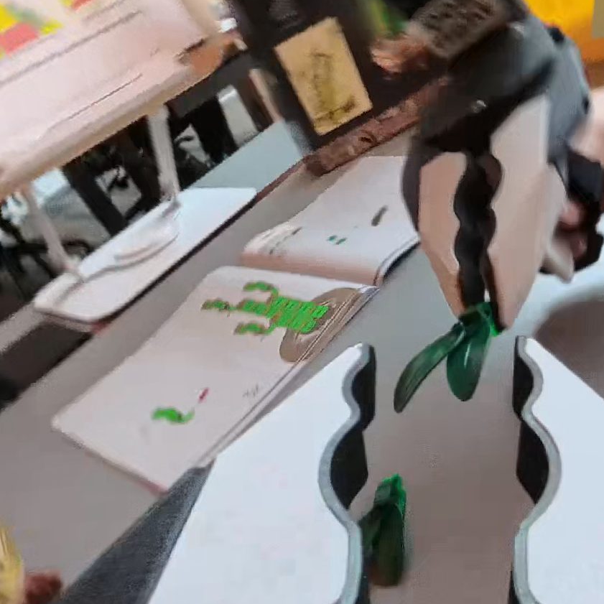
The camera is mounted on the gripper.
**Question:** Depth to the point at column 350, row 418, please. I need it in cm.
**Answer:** 10.4

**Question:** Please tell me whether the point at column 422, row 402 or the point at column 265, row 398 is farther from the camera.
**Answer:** point at column 265, row 398

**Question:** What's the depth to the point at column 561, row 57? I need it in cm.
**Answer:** 24.4

